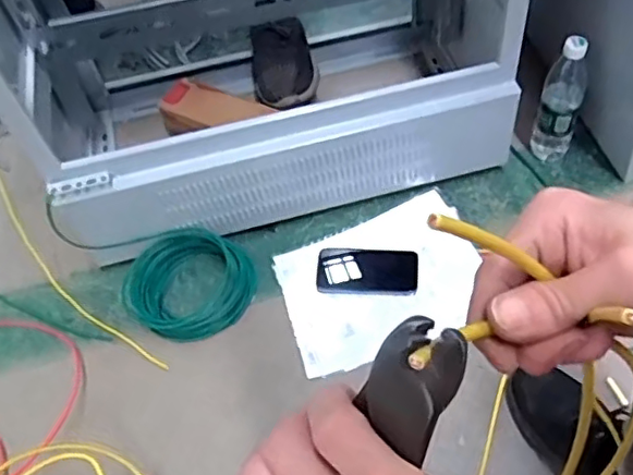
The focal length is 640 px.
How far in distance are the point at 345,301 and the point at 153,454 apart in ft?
1.137

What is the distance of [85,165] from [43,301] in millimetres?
264

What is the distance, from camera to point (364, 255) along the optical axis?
1.002 meters

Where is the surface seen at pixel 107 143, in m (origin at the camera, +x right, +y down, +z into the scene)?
(-0.386, -0.173, 1.231)

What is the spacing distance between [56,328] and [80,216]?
0.620 ft

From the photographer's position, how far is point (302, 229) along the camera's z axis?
106.7 centimetres

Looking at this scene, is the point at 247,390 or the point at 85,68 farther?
the point at 85,68

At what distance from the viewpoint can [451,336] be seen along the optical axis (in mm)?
218

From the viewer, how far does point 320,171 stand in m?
0.977

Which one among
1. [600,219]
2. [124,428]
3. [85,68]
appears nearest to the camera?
[600,219]

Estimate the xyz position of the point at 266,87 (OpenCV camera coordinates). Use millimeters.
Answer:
(-82, -254, 1110)

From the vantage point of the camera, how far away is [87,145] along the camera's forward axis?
1.171 m

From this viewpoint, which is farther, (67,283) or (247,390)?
(67,283)

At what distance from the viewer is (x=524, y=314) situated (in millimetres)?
247

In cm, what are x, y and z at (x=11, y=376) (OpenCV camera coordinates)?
(-44.9, 20.8, 97.2)

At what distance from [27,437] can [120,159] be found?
1.344 ft

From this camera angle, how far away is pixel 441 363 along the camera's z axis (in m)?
0.218

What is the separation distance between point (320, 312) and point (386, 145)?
0.272 m

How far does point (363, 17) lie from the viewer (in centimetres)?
133.7

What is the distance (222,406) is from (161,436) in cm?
8.9

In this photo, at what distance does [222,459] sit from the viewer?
84.4cm

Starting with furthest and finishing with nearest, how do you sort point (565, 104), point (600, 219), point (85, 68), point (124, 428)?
point (85, 68)
point (565, 104)
point (124, 428)
point (600, 219)

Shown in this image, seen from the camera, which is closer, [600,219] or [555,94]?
[600,219]
